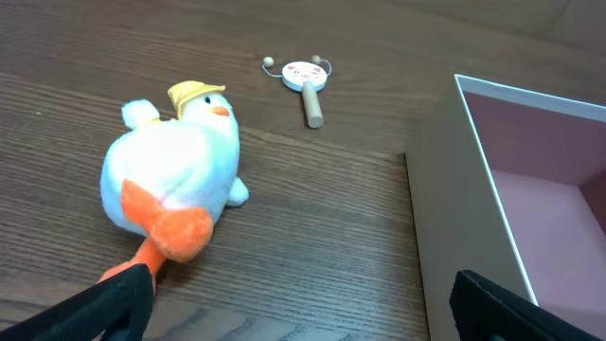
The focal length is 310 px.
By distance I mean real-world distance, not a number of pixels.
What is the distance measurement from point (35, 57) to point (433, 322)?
0.424 metres

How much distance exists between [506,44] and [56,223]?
2.074 ft

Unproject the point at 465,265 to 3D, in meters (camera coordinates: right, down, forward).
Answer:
(0.097, 0.057, 0.184)

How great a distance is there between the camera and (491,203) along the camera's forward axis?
0.566ft

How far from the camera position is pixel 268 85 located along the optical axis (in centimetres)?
33.5

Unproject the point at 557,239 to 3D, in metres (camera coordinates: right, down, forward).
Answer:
(0.224, 0.060, 0.270)

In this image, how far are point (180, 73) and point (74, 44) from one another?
0.118m

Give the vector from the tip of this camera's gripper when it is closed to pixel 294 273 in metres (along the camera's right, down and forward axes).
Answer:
(-0.006, 0.037, 0.119)

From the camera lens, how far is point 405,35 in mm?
460

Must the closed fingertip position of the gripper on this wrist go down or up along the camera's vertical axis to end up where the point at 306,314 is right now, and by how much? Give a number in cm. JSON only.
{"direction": "down", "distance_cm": 5.9}

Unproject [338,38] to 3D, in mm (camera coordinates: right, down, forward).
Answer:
(46, -183, 422)

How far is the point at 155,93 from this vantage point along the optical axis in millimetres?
299

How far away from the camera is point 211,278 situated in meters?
0.202

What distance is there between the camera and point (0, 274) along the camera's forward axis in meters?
0.183

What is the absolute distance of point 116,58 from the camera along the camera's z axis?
321 millimetres

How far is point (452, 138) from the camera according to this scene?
0.745ft

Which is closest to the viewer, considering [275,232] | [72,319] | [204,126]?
[72,319]

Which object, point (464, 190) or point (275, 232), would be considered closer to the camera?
point (464, 190)

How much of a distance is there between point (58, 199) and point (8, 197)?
3.1 cm

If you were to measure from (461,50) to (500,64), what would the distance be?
0.199 feet

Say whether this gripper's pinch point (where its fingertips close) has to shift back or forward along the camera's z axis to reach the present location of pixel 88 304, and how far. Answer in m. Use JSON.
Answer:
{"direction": "back", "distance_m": 0.027}

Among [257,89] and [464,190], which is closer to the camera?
[464,190]

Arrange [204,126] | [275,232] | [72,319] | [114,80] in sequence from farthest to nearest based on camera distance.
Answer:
1. [114,80]
2. [275,232]
3. [204,126]
4. [72,319]

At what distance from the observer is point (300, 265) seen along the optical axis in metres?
0.218

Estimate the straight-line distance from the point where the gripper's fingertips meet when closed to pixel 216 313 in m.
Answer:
0.123

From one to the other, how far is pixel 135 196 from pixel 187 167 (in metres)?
0.030
